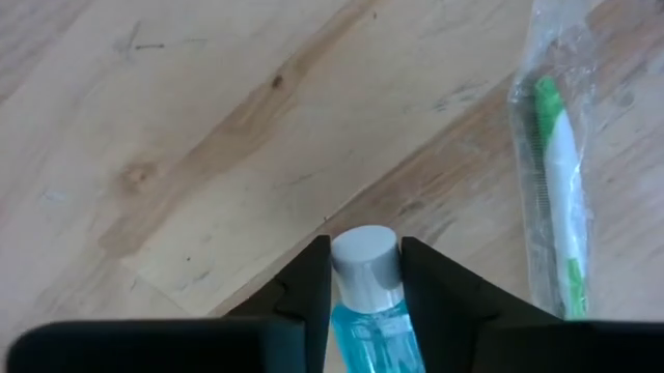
* **the white cap near 363,280 z distance from camera:** 9.7 cm.
* **far object the spot at pixel 637,234 vs the spot at pixel 370,36:** The spot at pixel 637,234.
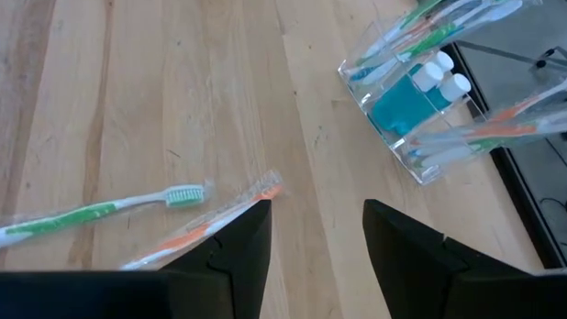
* **the green toothbrush near 94,214 z distance from camera:** 21.4 cm.
* **far object the spot at pixel 498,154 vs the spot at pixel 81,137:** The spot at pixel 498,154.
